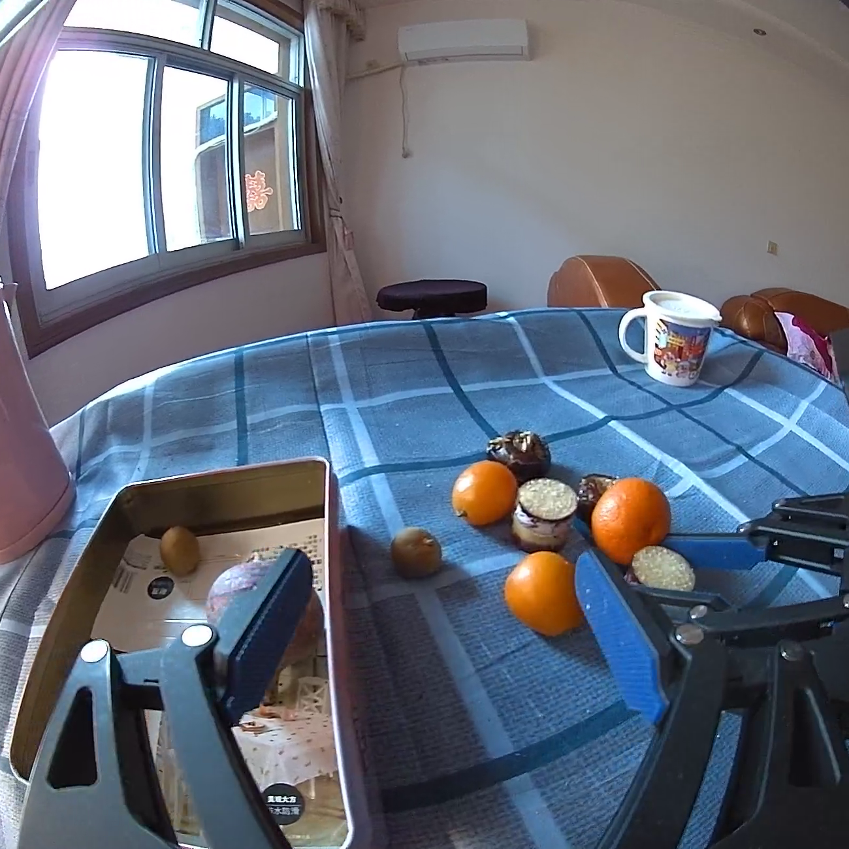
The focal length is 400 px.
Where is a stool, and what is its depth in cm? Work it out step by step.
Location: (431, 298)
Opposite edges: (375, 299), (487, 299)
Size in pixels = 487 - 375 = 112 px
Actual size ~ 59.5 cm
Depth = focal length * actual size / size in pixels = 400 * 59.5 / 112 = 212.5 cm
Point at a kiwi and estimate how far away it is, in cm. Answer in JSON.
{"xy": [179, 550], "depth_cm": 18.9}
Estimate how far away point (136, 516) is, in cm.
20.4
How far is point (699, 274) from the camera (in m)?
2.029
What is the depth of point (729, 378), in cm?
40.6
